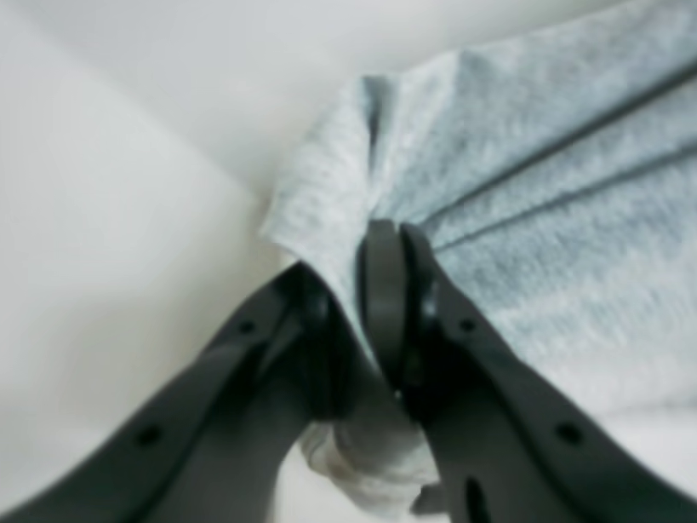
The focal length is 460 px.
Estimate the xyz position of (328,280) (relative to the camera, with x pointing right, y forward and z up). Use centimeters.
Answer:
(-0.4, 9.3, -0.4)

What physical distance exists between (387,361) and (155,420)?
4.6cm

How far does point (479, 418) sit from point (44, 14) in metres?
0.679

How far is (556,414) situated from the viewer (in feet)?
0.209

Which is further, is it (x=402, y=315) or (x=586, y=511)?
(x=402, y=315)

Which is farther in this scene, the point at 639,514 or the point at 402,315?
the point at 402,315

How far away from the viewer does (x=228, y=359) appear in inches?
3.01

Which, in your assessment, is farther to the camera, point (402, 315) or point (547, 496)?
point (402, 315)

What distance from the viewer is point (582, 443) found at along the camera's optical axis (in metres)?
0.059

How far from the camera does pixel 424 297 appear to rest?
0.092 m

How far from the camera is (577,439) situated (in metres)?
0.061

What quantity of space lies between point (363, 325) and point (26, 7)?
65.7 centimetres

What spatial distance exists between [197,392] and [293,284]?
3.7 centimetres

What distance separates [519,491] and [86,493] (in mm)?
54

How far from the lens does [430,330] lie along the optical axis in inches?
3.52

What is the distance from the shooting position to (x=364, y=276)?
0.323ft

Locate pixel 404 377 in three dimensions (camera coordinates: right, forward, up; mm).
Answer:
(12, 96, -25)

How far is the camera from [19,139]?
1.638 ft

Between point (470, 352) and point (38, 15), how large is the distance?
673mm

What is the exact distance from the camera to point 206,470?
6.3 cm

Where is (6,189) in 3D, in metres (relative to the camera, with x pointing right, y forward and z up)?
(-0.343, 0.477, 0.072)
